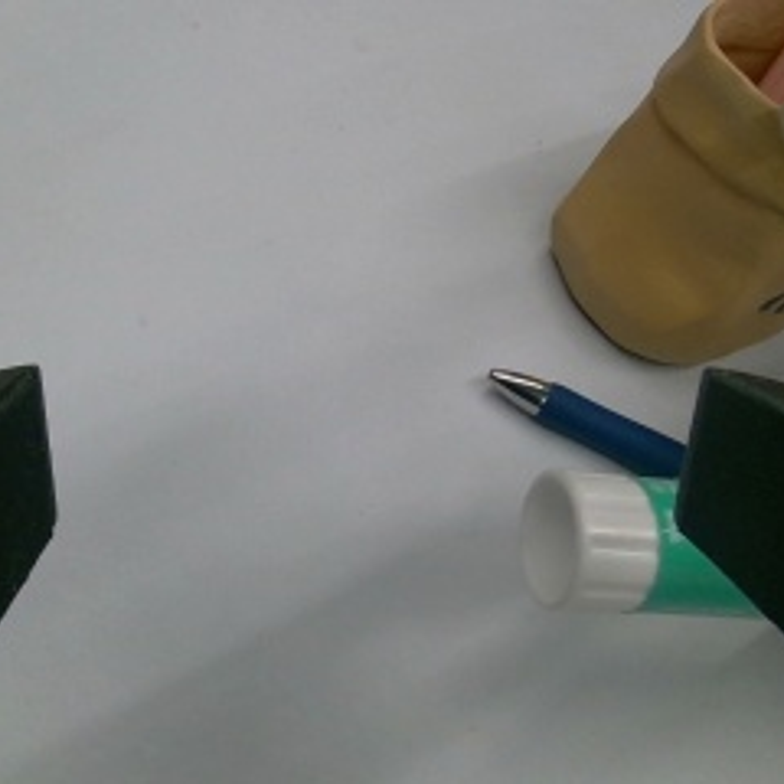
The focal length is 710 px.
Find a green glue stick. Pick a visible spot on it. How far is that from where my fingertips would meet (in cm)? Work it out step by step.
Where the fingertips would meet: at (383, 404), depth ≈ 11.2 cm
Green glue stick: at (612, 560), depth ≈ 12.5 cm
Ahead = object depth − fingertip depth = 12.5 − 11.2 = 1.3 cm
Right of the fingertips ≈ 4.2 cm
Down from the fingertips ≈ 2.8 cm
Distance = √(ahead² + right² + down²) = √(1.3² + 4.2² + 2.8²) = 5.2 cm
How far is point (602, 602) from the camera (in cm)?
12.9
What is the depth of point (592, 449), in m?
0.190
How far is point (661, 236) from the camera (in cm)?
18.3
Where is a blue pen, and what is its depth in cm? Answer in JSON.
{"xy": [553, 403], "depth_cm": 18.8}
